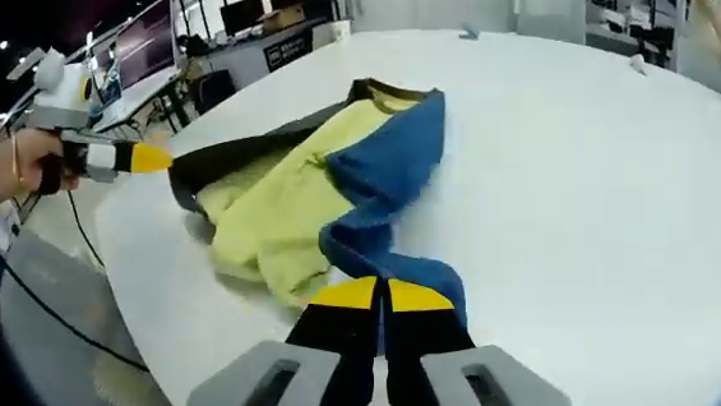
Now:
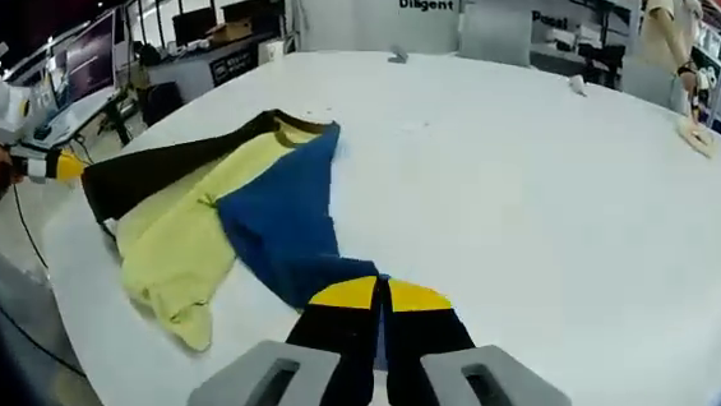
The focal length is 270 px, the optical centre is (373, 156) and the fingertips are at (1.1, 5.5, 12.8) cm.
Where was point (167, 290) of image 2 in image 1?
[280, 260]
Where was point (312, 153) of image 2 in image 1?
[418, 116]
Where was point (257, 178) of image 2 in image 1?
[365, 138]
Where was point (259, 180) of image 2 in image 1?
[368, 141]
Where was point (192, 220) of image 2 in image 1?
[298, 181]
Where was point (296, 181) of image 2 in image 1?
[405, 141]
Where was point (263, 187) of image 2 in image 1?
[372, 147]
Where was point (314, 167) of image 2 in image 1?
[424, 128]
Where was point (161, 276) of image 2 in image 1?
[267, 247]
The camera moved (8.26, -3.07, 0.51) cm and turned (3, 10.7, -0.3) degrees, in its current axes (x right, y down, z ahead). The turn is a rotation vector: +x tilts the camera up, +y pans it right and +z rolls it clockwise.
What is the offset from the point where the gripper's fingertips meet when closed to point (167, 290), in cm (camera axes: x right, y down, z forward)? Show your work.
In image 1: (280, 260)
Lens distortion: too large to triangulate
Depth by eye ~ 19.0 cm
Right of the camera ~ -21.1 cm
Down from the camera ~ 13.7 cm
From the fingertips = (right, down, depth) - fingertips = (-21.1, 13.7, 19.0) - (1.1, 5.5, 12.8) = (-22.2, 8.2, 6.2) cm
Between the fingers? no
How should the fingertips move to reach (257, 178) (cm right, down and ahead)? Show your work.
In image 1: (365, 138)
Lens distortion: too large to triangulate
Depth by eye ~ 32.2 cm
Right of the camera ~ -14.9 cm
Down from the camera ~ 2.8 cm
From the fingertips = (right, down, depth) - fingertips = (-14.9, 2.8, 32.2) - (1.1, 5.5, 12.8) = (-16.0, -2.7, 19.4) cm
Between the fingers? no
